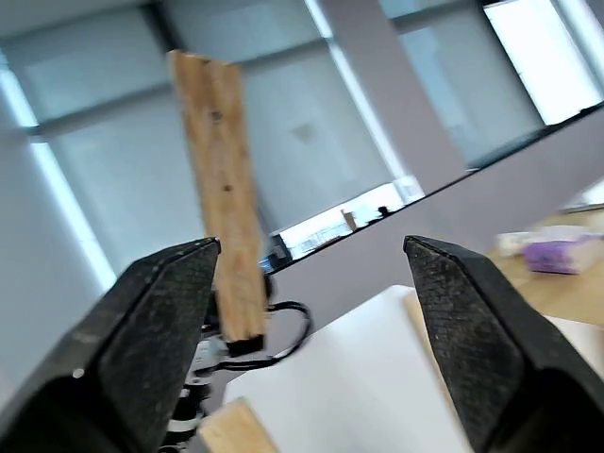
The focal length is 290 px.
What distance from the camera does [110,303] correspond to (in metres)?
0.06

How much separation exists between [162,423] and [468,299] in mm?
74

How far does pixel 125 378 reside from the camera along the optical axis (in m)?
0.06

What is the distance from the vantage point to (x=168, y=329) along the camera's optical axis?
66 mm

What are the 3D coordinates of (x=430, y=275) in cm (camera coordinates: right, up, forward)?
(3.5, -1.1, 8.1)

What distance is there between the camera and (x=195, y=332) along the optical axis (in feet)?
0.27

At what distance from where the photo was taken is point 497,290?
6.0cm

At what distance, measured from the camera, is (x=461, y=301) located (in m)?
0.07

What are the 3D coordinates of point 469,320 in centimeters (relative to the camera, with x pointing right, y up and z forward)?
(3.6, -1.8, 6.3)

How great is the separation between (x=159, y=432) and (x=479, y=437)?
0.07m

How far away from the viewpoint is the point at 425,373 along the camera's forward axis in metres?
0.52

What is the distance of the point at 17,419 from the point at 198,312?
1.75 inches

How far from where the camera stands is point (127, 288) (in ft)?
0.20

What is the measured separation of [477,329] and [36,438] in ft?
0.26

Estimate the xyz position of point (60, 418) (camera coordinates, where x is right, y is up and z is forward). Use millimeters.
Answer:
(-41, -30, 47)

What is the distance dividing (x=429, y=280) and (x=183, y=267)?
6.8 cm

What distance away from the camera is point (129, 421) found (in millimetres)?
55
